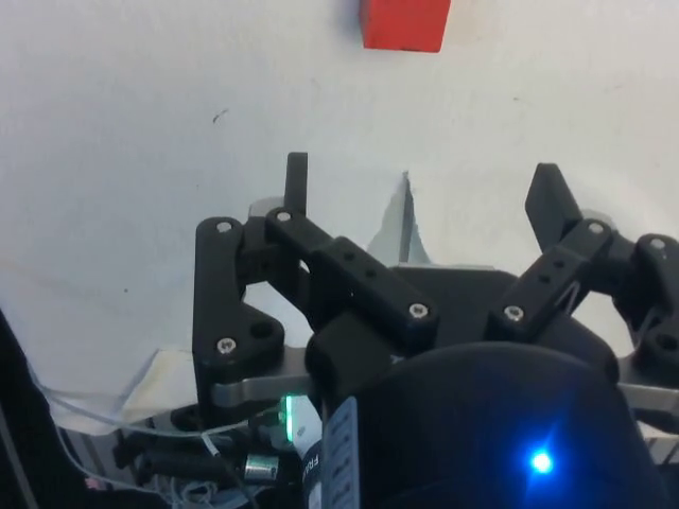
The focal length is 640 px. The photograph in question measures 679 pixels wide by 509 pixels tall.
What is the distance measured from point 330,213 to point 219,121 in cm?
12.5

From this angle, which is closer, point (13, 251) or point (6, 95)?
point (6, 95)

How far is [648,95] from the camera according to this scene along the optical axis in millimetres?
497

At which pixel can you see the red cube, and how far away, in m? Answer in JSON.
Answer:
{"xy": [405, 25], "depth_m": 0.397}

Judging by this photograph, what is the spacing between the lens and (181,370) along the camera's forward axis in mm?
686

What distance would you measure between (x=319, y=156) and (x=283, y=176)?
0.116 feet

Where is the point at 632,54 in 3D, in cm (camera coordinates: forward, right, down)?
(47.3, 21.1, -15.4)

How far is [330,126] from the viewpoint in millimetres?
499

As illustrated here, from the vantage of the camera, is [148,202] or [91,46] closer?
[91,46]

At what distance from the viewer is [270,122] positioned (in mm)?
494

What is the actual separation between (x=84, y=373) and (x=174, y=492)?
235 millimetres

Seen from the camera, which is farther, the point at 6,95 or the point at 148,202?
the point at 148,202

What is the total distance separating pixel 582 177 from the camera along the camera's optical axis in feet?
1.792

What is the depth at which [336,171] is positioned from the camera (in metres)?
0.528

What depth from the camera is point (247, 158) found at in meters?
0.515

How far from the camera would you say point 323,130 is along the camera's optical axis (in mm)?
502

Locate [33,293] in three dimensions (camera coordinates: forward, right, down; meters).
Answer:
(0.606, -0.287, 0.025)

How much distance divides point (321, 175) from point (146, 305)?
22.7 centimetres
